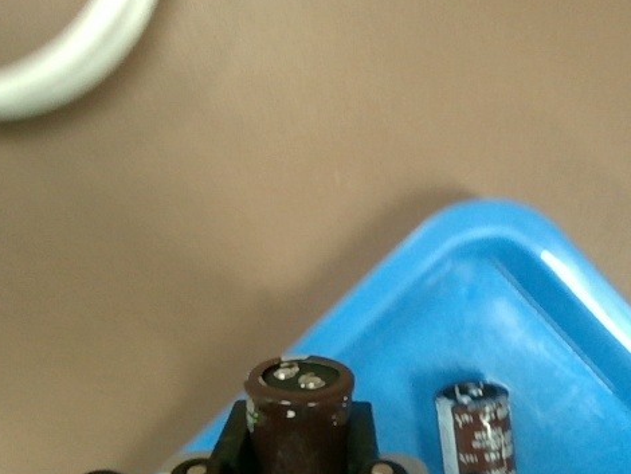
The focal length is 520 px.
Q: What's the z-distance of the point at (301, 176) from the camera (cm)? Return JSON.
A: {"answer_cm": 22.7}
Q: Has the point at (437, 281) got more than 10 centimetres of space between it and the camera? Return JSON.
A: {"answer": true}
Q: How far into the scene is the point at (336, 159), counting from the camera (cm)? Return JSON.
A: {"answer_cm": 22.6}
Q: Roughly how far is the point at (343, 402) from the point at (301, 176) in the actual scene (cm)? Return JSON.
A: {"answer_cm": 12.0}
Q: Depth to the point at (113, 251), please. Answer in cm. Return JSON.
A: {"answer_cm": 23.4}
